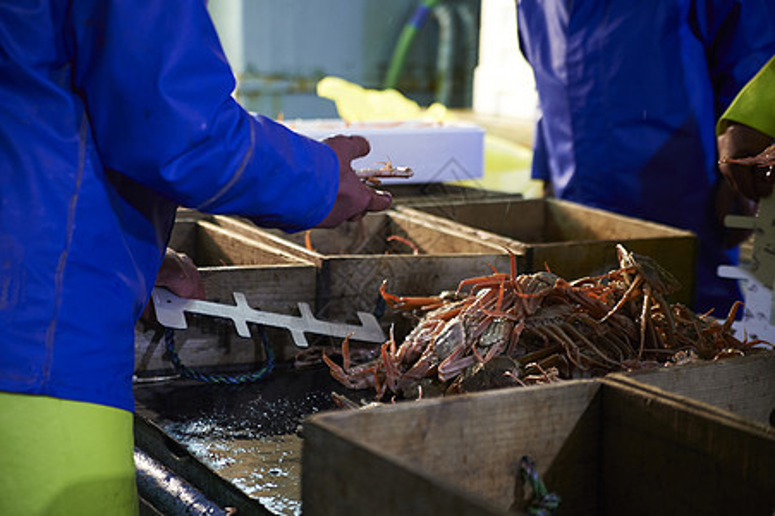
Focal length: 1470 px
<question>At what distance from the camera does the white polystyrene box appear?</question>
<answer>3.36m.</answer>
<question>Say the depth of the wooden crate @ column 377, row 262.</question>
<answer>2.40m.</answer>
